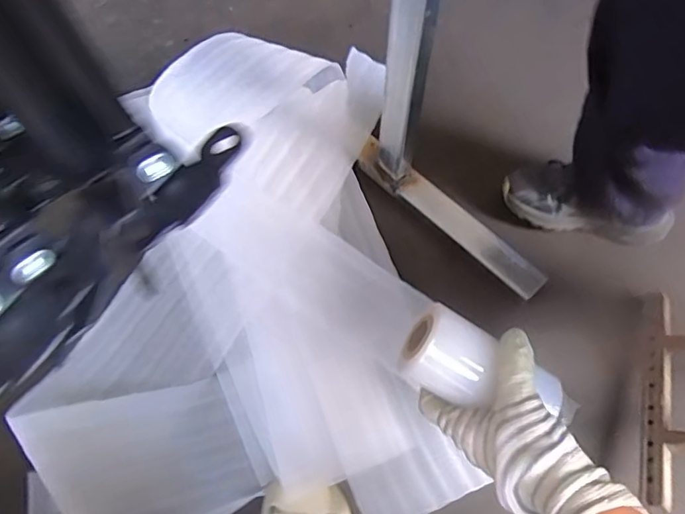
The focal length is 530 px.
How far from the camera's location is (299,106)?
85.5 centimetres

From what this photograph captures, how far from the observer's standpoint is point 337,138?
881 mm

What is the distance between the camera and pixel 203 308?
773 mm

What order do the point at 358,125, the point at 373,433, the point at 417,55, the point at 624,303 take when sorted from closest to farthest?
the point at 417,55 < the point at 373,433 < the point at 624,303 < the point at 358,125

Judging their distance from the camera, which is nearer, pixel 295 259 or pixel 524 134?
pixel 295 259

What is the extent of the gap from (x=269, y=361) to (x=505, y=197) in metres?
0.434

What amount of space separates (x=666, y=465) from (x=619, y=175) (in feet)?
1.209

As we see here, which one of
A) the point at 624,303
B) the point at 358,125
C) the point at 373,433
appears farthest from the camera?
the point at 358,125

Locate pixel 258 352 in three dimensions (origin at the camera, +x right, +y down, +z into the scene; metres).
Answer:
(-0.119, 0.134, 0.743)

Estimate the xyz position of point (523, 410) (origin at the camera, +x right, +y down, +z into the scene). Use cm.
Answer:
(10.7, 9.1, 31.2)

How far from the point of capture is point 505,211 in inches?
33.26

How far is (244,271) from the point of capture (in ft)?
2.621

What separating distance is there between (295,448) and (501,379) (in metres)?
0.411

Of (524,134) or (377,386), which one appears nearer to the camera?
(377,386)

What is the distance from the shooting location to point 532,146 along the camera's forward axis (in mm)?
920

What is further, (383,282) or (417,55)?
(383,282)

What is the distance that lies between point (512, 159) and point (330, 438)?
547mm

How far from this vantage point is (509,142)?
919 mm

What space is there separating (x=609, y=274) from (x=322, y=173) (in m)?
0.468

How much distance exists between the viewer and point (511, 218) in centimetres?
83.9

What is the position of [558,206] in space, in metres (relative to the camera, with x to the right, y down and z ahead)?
(0.328, -0.077, 0.801)

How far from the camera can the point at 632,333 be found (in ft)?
2.434

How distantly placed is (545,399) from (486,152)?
2.028ft
